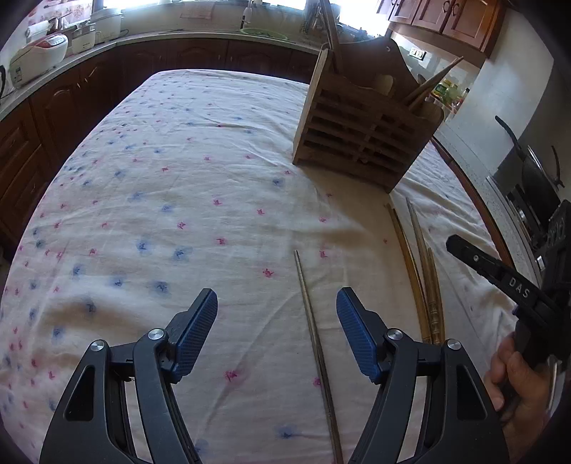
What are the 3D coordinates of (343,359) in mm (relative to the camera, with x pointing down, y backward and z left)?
(89, -133, -49)

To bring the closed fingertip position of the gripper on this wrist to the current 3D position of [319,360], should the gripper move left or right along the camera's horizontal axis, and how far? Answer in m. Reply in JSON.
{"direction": "right", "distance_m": 0.031}

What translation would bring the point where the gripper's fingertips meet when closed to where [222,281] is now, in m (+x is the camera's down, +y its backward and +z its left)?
(-0.002, -0.017, 0.036)

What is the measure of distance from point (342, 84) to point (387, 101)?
0.160ft

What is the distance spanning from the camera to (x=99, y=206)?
15.3 cm

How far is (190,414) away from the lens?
0.091 metres

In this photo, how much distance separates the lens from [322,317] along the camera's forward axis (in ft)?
0.489

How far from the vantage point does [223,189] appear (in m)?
0.197

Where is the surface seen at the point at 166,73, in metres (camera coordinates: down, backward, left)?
(-0.375, -0.364, 0.253)

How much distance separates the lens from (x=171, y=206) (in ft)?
0.564

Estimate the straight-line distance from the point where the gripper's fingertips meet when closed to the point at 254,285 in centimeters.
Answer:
2.6

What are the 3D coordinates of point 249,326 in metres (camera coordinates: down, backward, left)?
(0.060, -0.134, 0.017)

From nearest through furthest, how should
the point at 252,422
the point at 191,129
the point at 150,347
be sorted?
1. the point at 150,347
2. the point at 252,422
3. the point at 191,129

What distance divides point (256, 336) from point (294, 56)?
4.321 feet

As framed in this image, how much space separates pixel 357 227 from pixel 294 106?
0.895ft

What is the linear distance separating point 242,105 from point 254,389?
368mm

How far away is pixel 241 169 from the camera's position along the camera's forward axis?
0.711ft

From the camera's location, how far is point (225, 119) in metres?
0.273

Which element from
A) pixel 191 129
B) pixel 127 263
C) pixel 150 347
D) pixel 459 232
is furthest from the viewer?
pixel 459 232

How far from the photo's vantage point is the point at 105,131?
0.697 ft

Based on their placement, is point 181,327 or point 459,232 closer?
point 181,327

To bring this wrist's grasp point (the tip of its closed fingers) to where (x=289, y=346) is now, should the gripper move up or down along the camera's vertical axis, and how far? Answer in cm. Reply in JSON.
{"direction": "down", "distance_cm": 3.9}

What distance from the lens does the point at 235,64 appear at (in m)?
0.942

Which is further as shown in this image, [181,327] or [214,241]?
[214,241]

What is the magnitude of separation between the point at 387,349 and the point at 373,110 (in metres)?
0.209

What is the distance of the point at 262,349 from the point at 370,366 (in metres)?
0.078

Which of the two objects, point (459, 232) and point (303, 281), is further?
point (459, 232)
